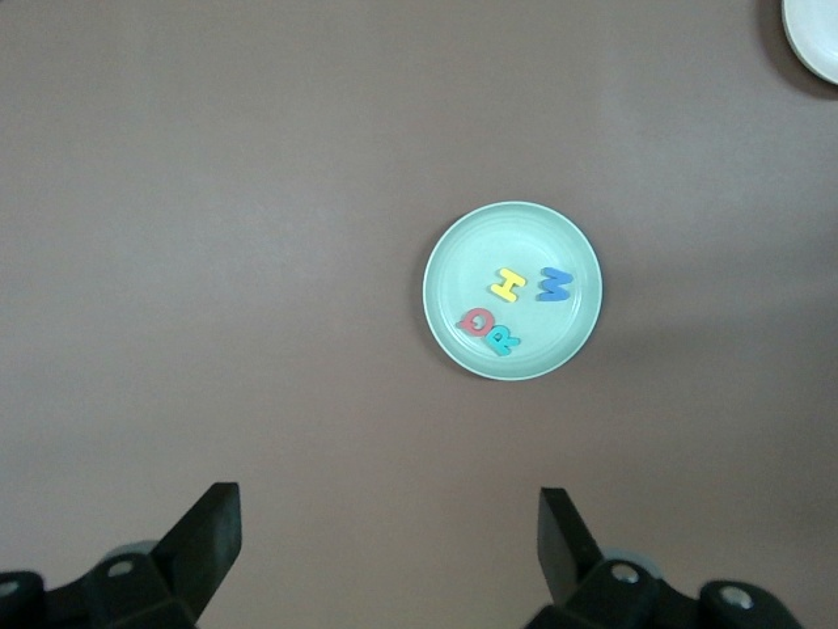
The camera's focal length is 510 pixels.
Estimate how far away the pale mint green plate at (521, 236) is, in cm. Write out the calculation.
Real span ≈ 19.9 cm
Edges: (423, 290), (601, 290)
Span in the image = 601 − 423 = 178 px
Depth = focal length × real span ÷ span in the image = 510 × 19.9 ÷ 178 = 57.0 cm
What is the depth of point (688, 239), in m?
0.58
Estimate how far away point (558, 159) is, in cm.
57.2
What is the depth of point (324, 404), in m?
0.61
